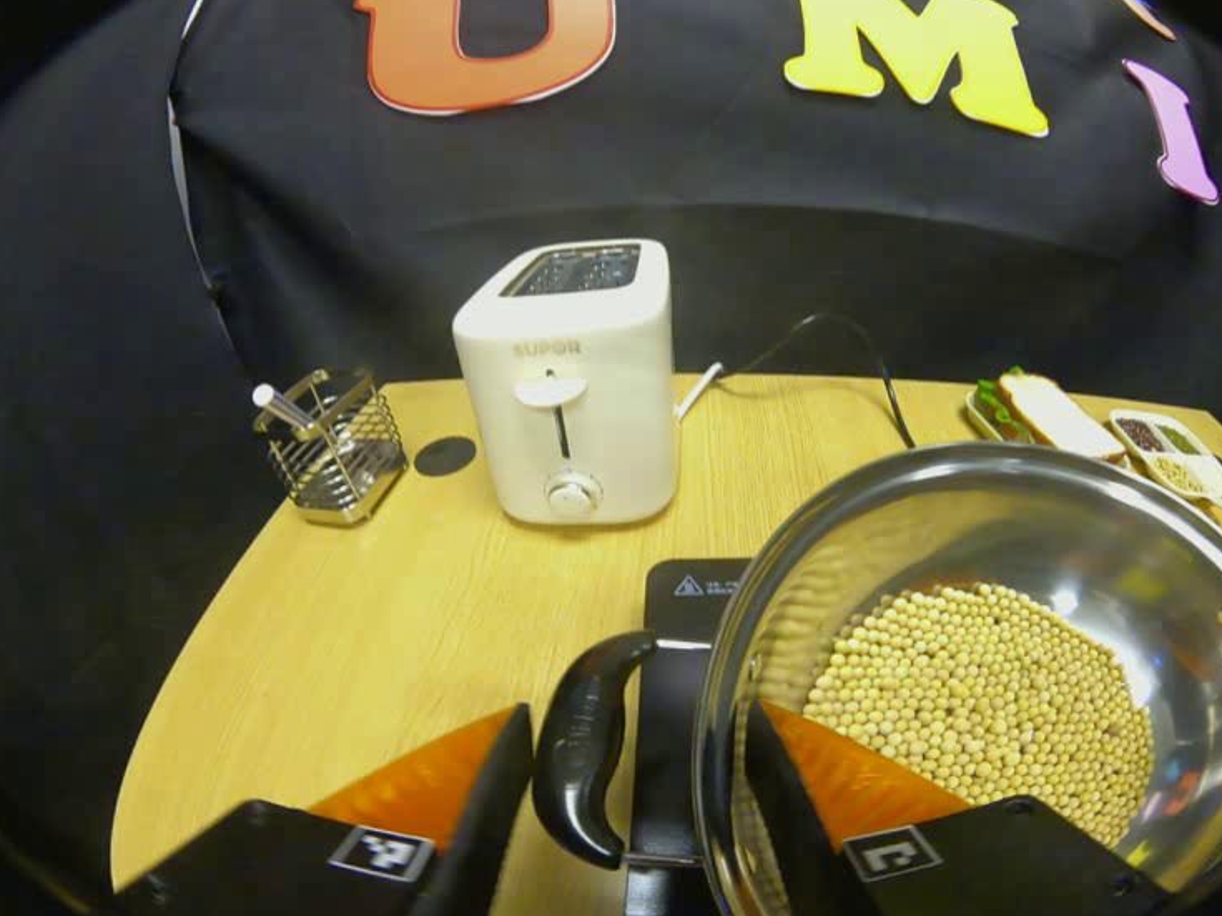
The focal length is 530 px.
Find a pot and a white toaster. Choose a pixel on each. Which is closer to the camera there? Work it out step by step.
Pot: pixel (1029, 519), depth ≈ 18.9 cm
White toaster: pixel (564, 328), depth ≈ 24.4 cm
Depths: 18.9 < 24.4
Closer to the camera: pot
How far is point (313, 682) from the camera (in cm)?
23.4
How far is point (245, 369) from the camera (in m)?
0.513
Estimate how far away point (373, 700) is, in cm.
22.9
